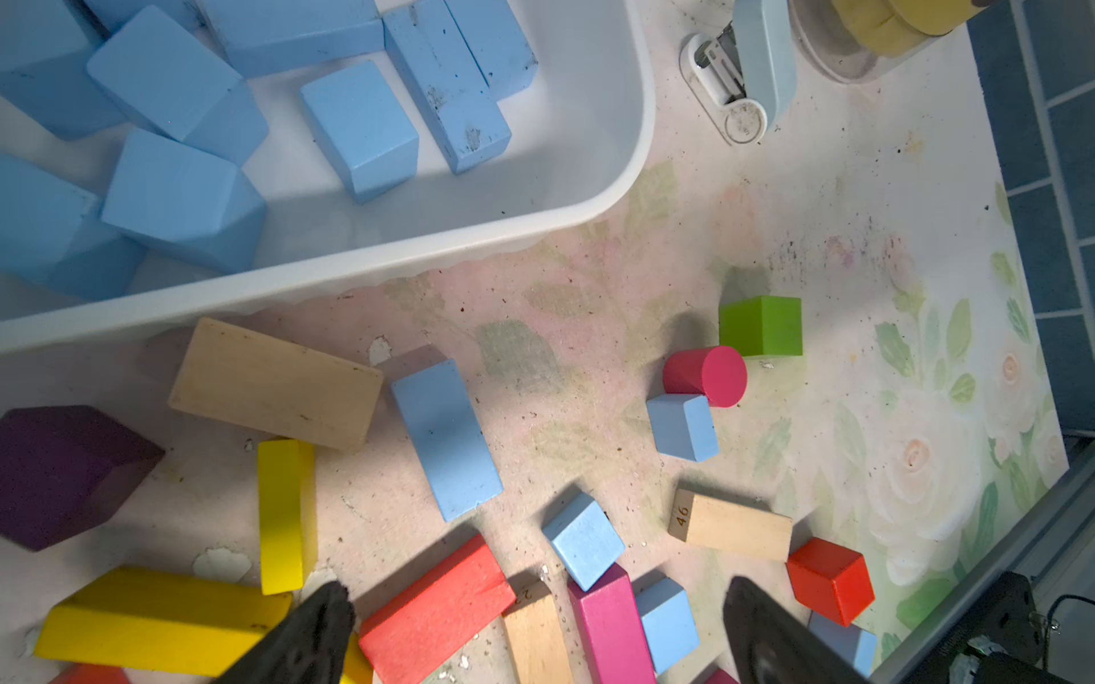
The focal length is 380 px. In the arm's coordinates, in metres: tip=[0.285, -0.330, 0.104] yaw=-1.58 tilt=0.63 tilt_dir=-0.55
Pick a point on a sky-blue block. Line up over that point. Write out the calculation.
Sky-blue block: at (431, 393)
Going straight down, the gripper lands at: (475, 502)
Gap right in the picture: about -0.018 m
Gap up in the picture: about 0.044 m
Picture right, in the arm's axes = (cos(yaw), sin(yaw)) = (cos(-1.58), sin(-1.58)) = (-0.009, -1.000)
Picture up, in the arm's axes = (-sin(yaw), cos(yaw)) = (1.000, -0.009)
Move = gap right * picture right + gap up * picture up = -0.018 * (-0.009, -1.000) + 0.044 * (1.000, -0.009) = (0.044, 0.018) m
Goal = tip + move = (0.285, -0.330) + (0.044, 0.018) = (0.329, -0.312) m
Length of the move = sqrt(0.044^2 + 0.018^2) = 0.048 m
Lined up before moving (within 0.02 m)? 0.048 >= 0.02, so no
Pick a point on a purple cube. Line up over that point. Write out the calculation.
Purple cube: at (104, 466)
Going straight down, the gripper lands at: (475, 502)
Gap right in the picture: about -0.116 m
Gap up in the picture: about 0.024 m
Picture right, in the arm's axes = (cos(yaw), sin(yaw)) = (cos(-1.58), sin(-1.58)) = (-0.009, -1.000)
Picture up, in the arm's axes = (-sin(yaw), cos(yaw)) = (1.000, -0.009)
Move = gap right * picture right + gap up * picture up = -0.116 * (-0.009, -1.000) + 0.024 * (1.000, -0.009) = (0.025, 0.116) m
Goal = tip + move = (0.285, -0.330) + (0.025, 0.116) = (0.310, -0.214) m
Length of the move = sqrt(0.025^2 + 0.116^2) = 0.119 m
Lined up before moving (within 0.02 m)? 0.119 >= 0.02, so no
